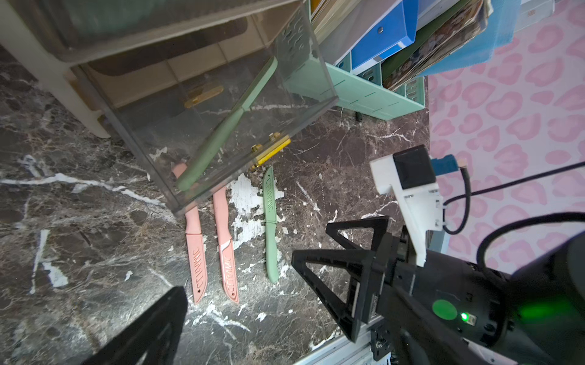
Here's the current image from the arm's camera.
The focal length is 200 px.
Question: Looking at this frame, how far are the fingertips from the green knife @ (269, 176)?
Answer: 24 cm

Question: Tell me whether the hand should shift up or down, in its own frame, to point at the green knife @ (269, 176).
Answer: Down

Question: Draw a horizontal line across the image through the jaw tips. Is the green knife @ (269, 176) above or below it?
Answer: Above

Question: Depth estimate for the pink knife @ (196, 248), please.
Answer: 26 cm

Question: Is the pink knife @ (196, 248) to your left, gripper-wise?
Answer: Yep

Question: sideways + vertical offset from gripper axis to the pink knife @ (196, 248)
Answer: 12 cm left, 10 cm down

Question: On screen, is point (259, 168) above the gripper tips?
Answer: Yep

